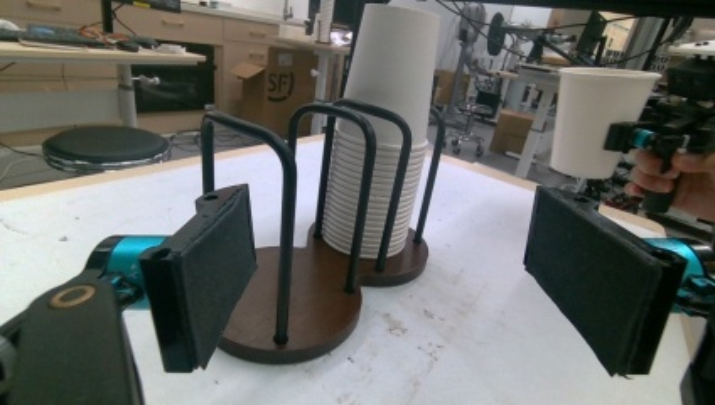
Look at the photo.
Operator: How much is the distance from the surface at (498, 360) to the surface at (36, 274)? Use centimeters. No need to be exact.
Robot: 31 centimeters.
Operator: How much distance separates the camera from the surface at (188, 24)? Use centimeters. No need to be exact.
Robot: 226 centimeters.
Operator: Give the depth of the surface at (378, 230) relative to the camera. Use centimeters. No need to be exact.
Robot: 28 centimeters.
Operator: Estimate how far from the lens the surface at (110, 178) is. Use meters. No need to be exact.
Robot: 0.39 meters.
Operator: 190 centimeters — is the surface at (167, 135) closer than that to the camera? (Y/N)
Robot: N.
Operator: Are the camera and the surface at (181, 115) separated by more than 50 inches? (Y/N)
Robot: Y.
